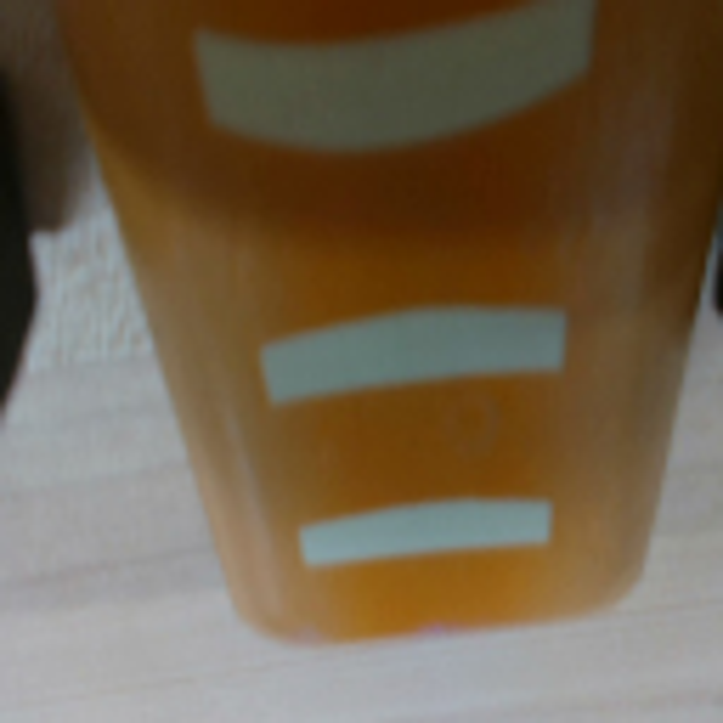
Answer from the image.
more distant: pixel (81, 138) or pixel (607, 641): Pixel (607, 641)
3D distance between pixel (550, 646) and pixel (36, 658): 0.079 meters
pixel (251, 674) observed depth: 0.112 meters
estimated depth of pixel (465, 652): 0.110 meters
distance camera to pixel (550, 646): 0.109 meters
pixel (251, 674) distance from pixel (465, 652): 0.034 meters
